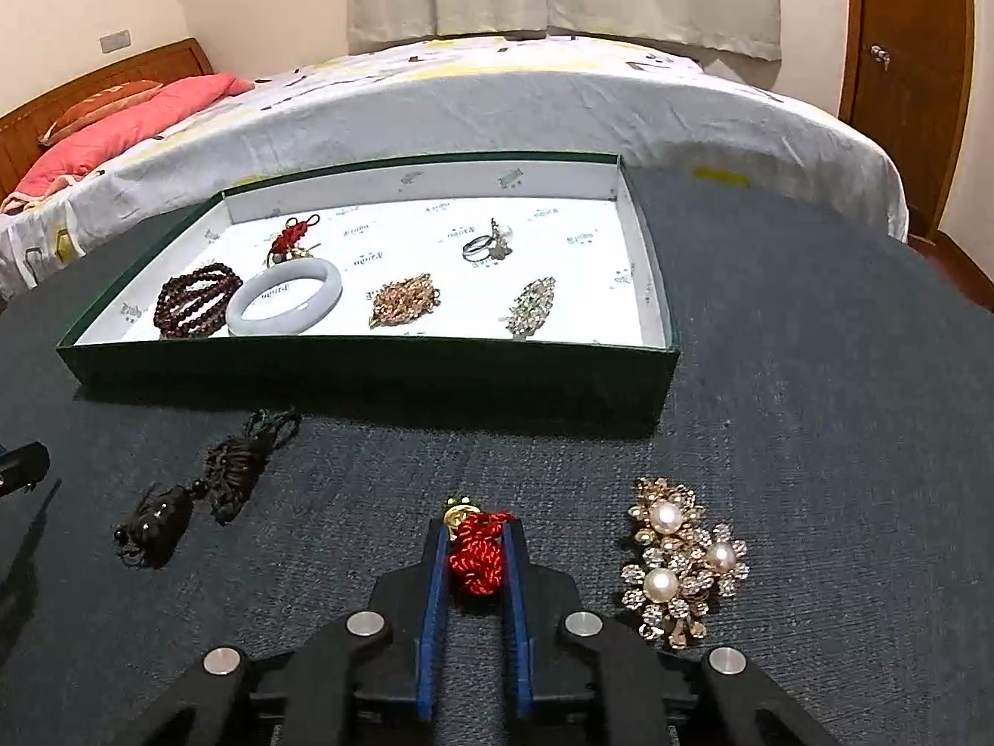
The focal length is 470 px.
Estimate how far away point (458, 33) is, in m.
1.303
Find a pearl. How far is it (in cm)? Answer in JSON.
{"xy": [659, 581], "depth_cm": 11.0}
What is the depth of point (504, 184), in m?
0.299
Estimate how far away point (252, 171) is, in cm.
50.5
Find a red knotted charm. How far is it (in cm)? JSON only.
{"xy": [478, 564], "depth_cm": 11.9}
